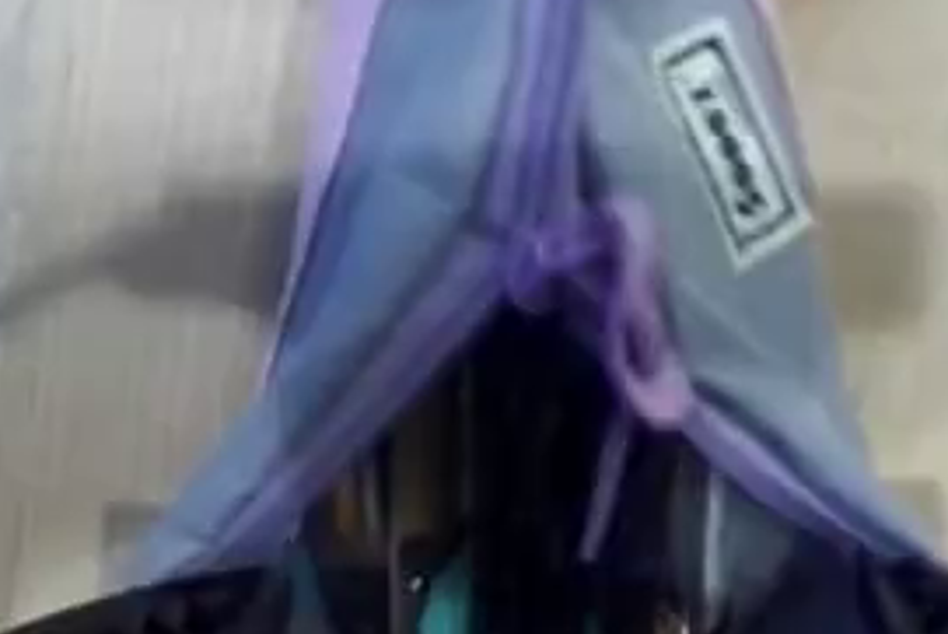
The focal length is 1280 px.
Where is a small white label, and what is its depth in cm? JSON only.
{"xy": [732, 141], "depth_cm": 21.2}
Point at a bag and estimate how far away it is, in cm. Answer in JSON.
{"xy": [554, 180], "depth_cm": 20.2}
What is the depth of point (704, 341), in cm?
20.6
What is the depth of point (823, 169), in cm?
26.6
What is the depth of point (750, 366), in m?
0.208
